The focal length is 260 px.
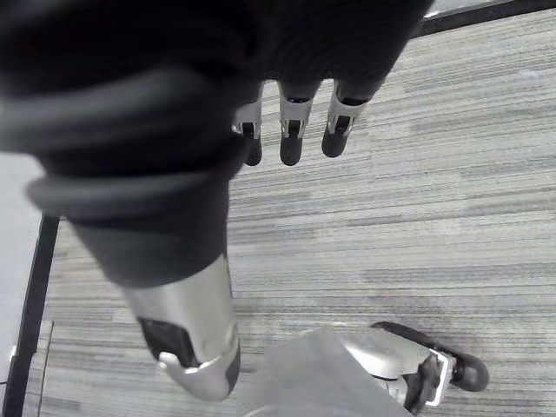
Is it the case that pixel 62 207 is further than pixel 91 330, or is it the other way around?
pixel 91 330

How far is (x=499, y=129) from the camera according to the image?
585 mm

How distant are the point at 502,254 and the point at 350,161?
0.372m

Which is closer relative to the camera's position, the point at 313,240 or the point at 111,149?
the point at 111,149

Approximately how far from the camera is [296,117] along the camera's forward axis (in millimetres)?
134

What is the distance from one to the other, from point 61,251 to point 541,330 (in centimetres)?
123.8

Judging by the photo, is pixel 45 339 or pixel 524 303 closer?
pixel 524 303

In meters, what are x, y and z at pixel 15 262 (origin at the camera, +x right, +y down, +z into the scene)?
(-0.717, 0.124, 0.725)

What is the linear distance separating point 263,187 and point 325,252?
0.827 feet

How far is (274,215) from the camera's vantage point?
69.4 cm

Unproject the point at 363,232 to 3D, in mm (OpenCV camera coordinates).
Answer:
(215, 32, 608)

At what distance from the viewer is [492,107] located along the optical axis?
23.66 inches

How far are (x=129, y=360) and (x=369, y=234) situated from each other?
0.698 metres

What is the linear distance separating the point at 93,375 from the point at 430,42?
129.0cm

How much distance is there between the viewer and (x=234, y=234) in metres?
0.717

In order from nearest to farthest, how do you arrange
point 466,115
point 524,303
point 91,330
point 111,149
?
point 111,149 < point 524,303 < point 466,115 < point 91,330

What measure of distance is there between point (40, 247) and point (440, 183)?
1112 millimetres

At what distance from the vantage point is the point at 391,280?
0.562 meters

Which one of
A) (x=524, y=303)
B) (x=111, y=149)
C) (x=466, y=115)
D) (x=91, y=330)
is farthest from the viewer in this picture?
(x=91, y=330)

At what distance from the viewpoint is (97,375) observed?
28.02 inches

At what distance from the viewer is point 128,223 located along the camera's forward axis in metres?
0.046

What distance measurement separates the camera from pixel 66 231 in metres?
0.865

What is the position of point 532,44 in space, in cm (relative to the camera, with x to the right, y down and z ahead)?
(63.3, -42.0, 60.7)
